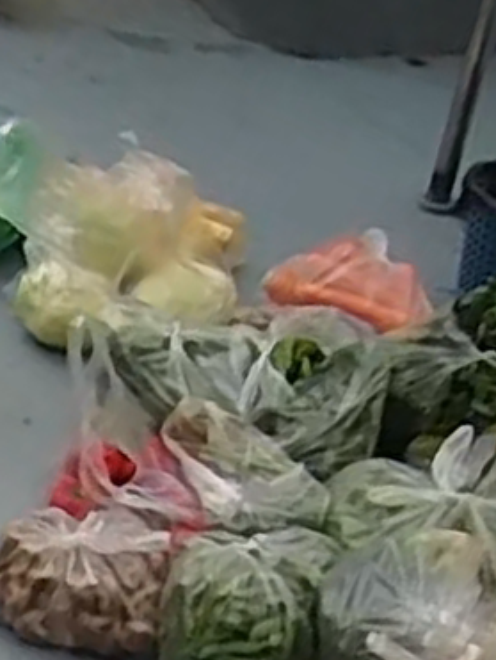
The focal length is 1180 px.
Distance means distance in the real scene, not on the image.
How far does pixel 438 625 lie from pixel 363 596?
0.100 metres

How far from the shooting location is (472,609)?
1511 millimetres

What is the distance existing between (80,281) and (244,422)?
483mm

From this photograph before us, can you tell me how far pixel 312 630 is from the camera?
144.3 cm

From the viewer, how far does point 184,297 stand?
7.062 ft

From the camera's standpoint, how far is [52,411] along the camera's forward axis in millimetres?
2046

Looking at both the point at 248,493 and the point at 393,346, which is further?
the point at 393,346

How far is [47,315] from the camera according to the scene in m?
2.126

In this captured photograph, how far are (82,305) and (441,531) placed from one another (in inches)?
31.31

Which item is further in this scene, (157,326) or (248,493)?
(157,326)

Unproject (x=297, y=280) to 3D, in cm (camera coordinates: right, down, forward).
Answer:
(8.7, -8.7, 213.3)

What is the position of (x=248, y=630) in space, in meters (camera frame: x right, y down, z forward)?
(0.001, 0.375, 1.461)

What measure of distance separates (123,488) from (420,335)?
1.820ft

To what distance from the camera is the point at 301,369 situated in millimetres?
1868

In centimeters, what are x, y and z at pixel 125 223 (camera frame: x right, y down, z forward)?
(-22.5, -19.5, 218.8)

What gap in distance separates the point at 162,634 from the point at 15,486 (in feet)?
1.335

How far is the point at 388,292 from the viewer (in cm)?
215.0

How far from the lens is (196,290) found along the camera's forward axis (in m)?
2.142

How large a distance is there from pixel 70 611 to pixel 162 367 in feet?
1.507

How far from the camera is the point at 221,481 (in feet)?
5.735
